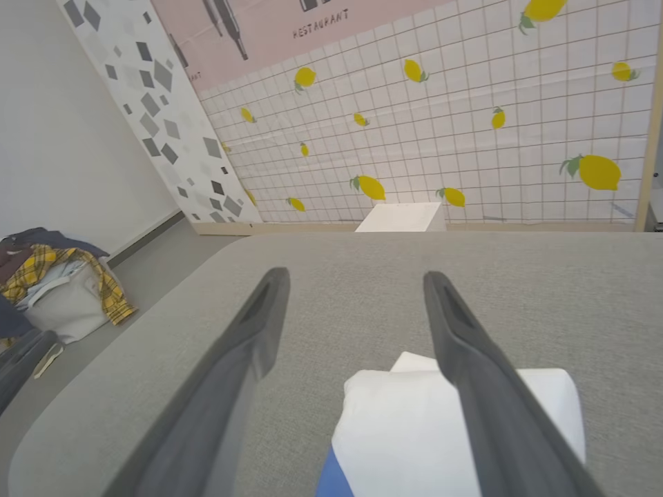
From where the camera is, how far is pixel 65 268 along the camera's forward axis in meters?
1.36

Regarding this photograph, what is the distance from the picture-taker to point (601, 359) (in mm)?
243

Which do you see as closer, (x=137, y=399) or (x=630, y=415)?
(x=630, y=415)

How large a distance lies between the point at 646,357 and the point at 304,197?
1.11 m

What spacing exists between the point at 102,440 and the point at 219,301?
0.695 feet

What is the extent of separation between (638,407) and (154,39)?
1.49m

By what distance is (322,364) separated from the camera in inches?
13.22

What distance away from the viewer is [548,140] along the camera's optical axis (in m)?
0.75

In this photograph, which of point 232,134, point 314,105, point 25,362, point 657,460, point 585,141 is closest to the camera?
point 657,460

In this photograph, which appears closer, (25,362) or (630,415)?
(630,415)

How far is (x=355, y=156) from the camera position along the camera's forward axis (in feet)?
3.42

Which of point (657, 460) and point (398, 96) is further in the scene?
point (398, 96)

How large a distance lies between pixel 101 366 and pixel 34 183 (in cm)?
153.9

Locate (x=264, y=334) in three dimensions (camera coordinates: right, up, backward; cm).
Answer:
(-1.6, -2.1, -8.4)

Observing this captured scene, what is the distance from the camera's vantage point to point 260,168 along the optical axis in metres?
1.29

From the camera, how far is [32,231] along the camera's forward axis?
1428 mm

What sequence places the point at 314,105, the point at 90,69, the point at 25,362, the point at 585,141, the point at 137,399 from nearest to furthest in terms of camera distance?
the point at 25,362, the point at 137,399, the point at 585,141, the point at 314,105, the point at 90,69

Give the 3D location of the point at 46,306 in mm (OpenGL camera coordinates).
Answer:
(-1088, -224, -1309)

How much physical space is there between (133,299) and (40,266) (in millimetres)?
361

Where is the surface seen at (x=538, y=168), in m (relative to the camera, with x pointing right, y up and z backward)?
(0.498, 0.193, -0.794)

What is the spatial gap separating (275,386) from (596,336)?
284 mm

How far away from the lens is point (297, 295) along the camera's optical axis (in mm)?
450

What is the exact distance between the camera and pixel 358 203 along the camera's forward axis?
115.4 cm
